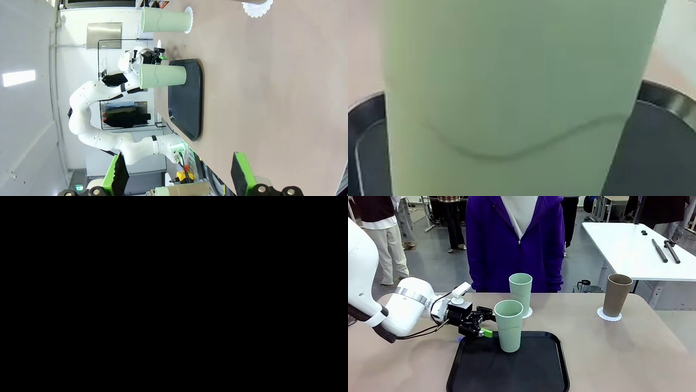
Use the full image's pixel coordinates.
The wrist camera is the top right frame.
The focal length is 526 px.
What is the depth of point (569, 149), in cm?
13.5
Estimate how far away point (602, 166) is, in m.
0.152
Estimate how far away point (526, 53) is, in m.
0.118
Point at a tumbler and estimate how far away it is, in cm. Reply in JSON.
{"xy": [521, 136], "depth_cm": 12.9}
